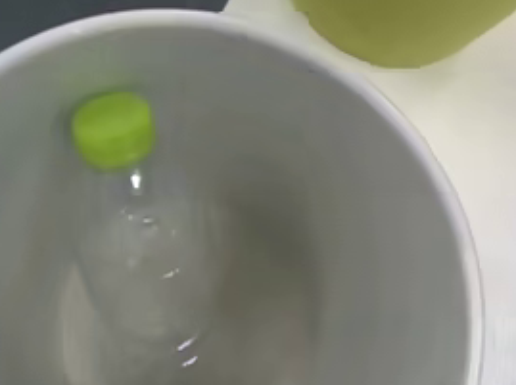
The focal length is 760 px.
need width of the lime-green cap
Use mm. 31 mm.
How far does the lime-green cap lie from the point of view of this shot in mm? 289 mm.
